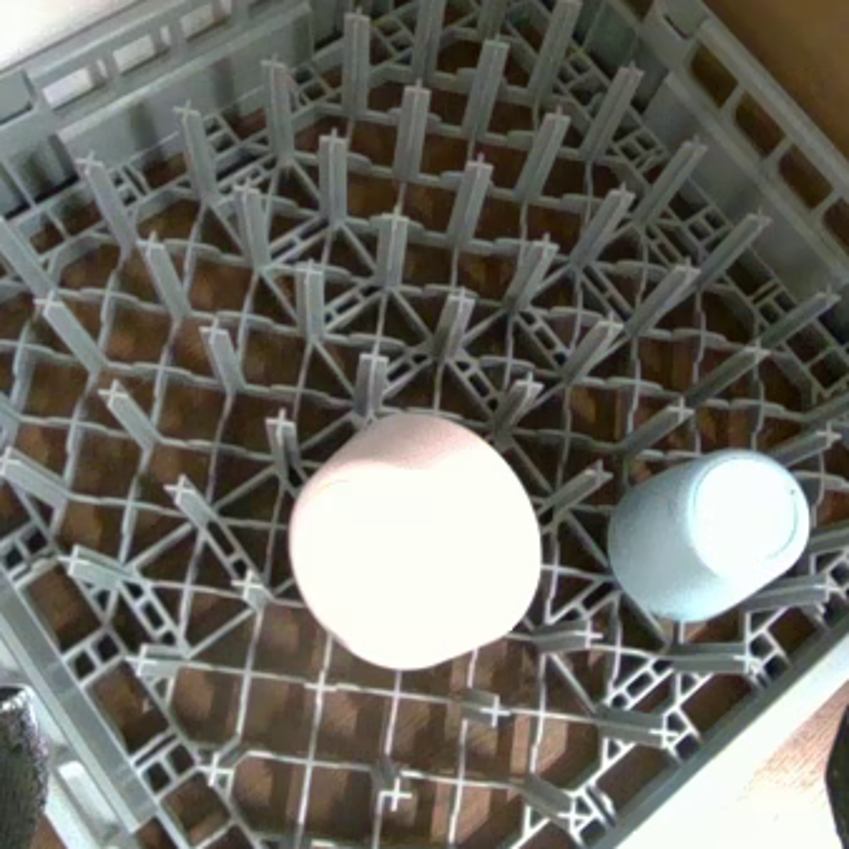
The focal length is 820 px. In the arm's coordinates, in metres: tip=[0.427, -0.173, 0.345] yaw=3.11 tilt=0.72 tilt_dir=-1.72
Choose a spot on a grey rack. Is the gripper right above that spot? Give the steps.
Grey rack: pixel (312, 209)
Going straight down, the gripper lands at: (355, 688)
Offset right in the picture ≈ -0.036 m
Offset up in the picture ≈ 0.276 m
Picture right, in the arm's axes = (cos(yaw), sin(yaw)) = (cos(3.11), sin(3.11)) = (-1.000, 0.032)
Picture up, in the arm's axes = (-sin(yaw), cos(yaw)) = (-0.032, -1.000)
Move = offset right * picture right + offset up * picture up = -0.036 * (-1.000, 0.032) + 0.276 * (-0.032, -1.000) = (0.027, -0.277) m
New position = tip + move = (0.427, -0.173) + (0.027, -0.277) = (0.454, -0.450) m
Distance to move = sqrt(0.027^2 + (-0.277)^2) = 0.278 m
Lined up (within 0.02 m)? 0.278 >= 0.02, so no
